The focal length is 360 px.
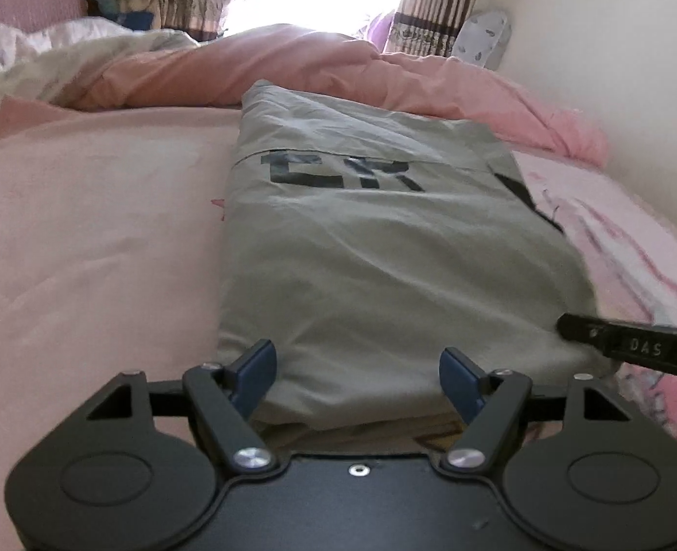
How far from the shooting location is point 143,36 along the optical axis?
51.6 centimetres

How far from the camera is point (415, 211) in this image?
22.0cm

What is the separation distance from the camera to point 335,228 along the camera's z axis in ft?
0.61

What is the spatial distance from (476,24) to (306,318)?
8.381 ft

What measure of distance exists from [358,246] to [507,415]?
124 mm

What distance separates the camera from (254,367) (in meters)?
0.11

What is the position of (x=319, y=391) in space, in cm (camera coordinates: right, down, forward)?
(-0.7, 4.3, 12.9)

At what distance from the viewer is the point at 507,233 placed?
225 millimetres

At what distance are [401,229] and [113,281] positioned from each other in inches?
6.96

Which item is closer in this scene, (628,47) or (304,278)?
(304,278)

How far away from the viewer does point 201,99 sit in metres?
0.57

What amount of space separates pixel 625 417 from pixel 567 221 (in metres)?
0.46

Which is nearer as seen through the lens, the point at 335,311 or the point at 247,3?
the point at 335,311

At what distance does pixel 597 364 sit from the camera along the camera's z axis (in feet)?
0.57

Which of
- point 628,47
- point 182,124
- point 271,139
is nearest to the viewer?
point 271,139

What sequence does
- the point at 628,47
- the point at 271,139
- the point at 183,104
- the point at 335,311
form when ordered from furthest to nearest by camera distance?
the point at 628,47 > the point at 183,104 > the point at 271,139 > the point at 335,311

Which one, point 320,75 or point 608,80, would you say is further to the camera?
point 608,80

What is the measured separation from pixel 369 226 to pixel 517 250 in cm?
10.0

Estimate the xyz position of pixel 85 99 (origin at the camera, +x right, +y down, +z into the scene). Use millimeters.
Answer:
(-476, -317, 487)

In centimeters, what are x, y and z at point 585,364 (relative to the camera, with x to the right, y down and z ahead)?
(14.4, 5.4, 17.2)

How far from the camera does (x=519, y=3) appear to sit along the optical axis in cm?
159.4

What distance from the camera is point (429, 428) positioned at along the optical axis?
0.492 ft

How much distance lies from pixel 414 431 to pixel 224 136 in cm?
40.0
